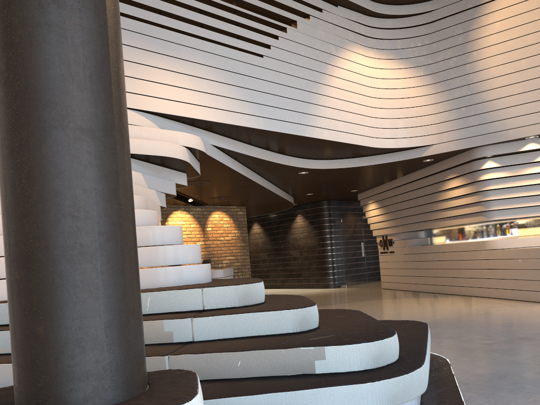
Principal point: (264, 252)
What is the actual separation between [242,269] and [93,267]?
11.2 meters

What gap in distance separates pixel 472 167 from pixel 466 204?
98cm

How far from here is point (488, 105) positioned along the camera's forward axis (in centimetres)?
780

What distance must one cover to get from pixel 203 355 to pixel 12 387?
1303 mm

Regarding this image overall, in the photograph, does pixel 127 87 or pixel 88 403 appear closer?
pixel 88 403

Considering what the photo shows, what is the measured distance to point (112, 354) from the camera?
1300 mm

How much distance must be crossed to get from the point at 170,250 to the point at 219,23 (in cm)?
373

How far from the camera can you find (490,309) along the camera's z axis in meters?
7.34

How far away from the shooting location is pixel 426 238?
10971 millimetres

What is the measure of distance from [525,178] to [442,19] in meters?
3.14

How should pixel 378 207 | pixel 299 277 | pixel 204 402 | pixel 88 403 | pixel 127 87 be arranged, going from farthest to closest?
pixel 299 277
pixel 378 207
pixel 127 87
pixel 204 402
pixel 88 403

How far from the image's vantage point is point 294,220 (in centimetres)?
1510

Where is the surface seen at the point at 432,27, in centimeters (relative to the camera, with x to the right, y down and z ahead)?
(300, -401, 828)

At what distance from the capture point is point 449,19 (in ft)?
26.6

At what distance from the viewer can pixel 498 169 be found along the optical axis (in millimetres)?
8154

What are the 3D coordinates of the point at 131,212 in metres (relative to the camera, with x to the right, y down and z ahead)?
(-0.41, -0.12, 1.42)

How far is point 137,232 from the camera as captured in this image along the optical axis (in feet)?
13.0

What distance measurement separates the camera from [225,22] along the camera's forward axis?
20.3 ft

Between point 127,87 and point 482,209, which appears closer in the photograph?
point 127,87

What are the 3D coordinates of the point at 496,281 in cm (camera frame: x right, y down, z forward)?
(427, 53, 857)

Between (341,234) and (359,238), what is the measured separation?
28.9 inches

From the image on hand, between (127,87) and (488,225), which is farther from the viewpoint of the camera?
(488,225)

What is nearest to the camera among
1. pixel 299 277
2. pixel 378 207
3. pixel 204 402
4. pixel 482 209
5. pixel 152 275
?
pixel 204 402
